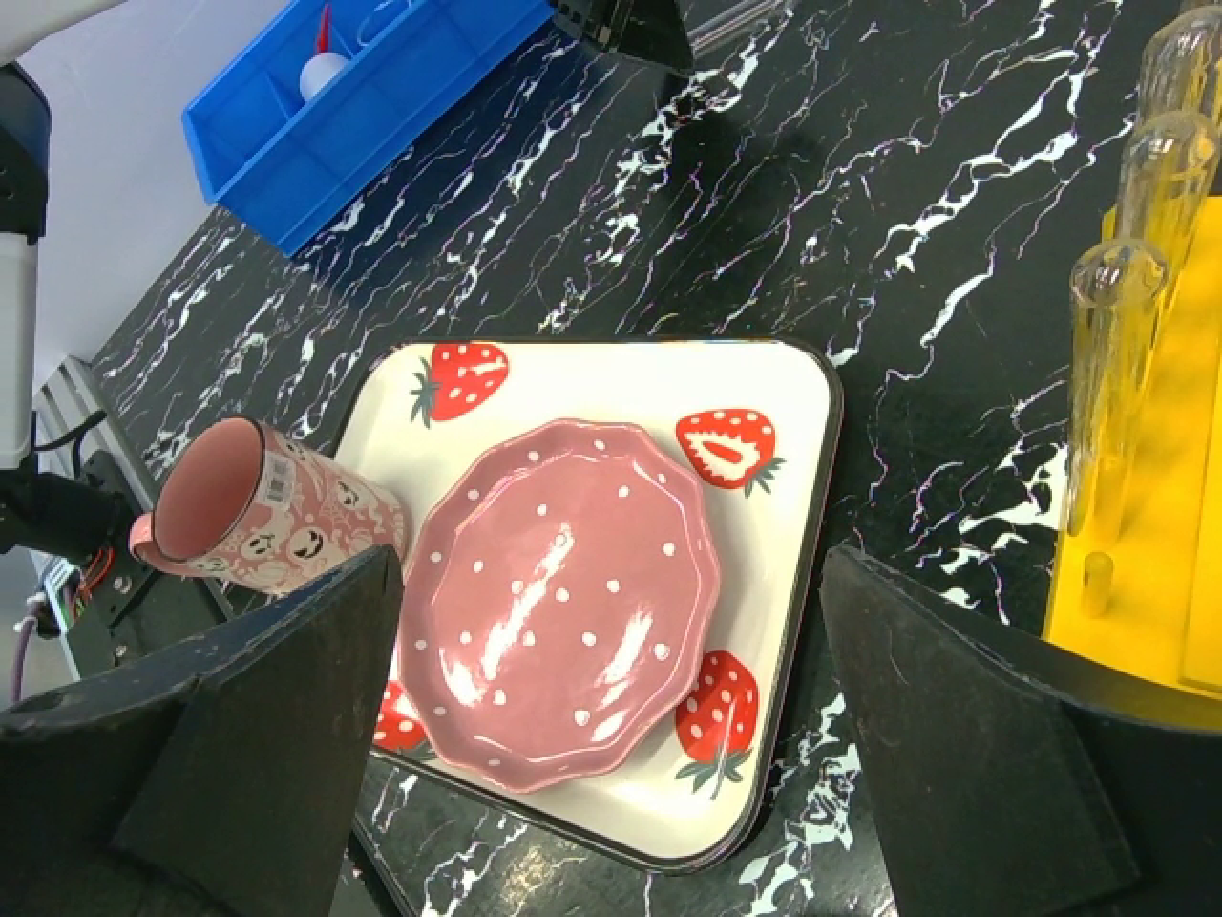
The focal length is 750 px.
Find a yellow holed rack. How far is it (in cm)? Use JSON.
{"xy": [1135, 602], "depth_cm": 27.9}
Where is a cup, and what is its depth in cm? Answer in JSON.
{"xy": [256, 511], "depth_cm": 37.9}
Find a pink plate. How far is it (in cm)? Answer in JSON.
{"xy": [562, 587], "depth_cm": 40.1}
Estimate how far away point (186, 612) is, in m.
0.55
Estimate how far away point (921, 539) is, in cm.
34.0
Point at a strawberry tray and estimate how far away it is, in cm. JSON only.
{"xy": [745, 411], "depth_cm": 40.3}
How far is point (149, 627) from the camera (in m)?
0.56
